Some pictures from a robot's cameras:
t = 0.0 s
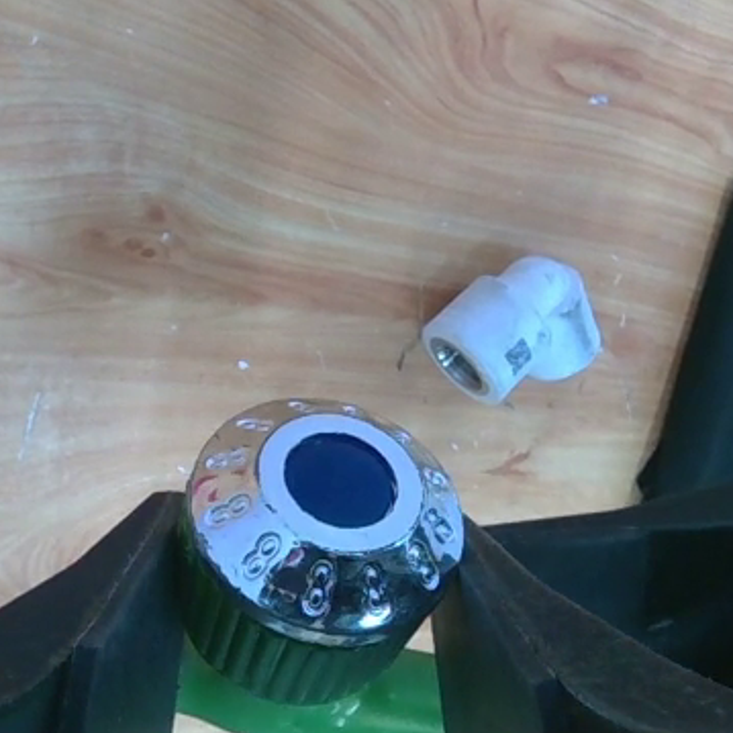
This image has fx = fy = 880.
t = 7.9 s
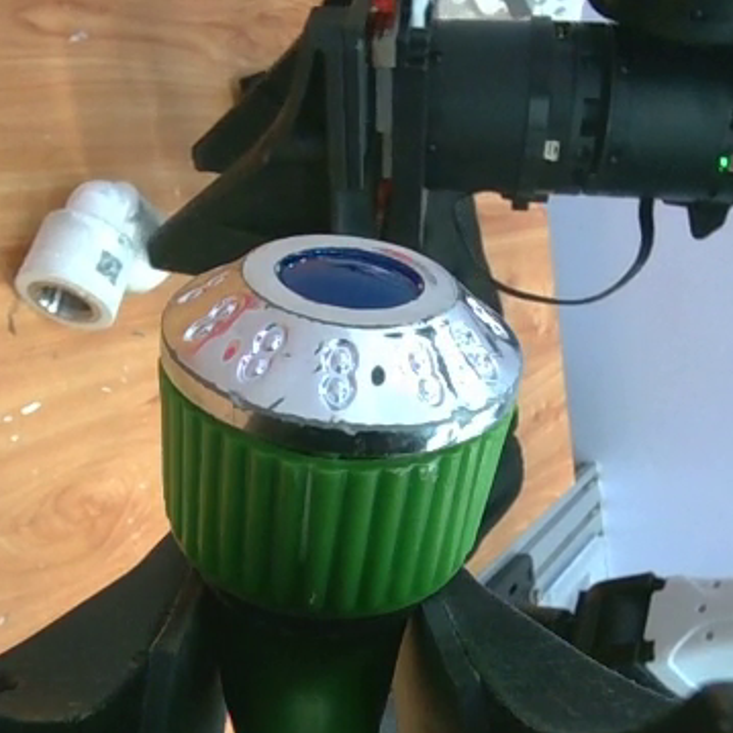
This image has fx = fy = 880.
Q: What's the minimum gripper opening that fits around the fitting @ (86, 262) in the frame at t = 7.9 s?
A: around 39mm
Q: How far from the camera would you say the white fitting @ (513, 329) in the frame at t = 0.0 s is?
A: around 299mm
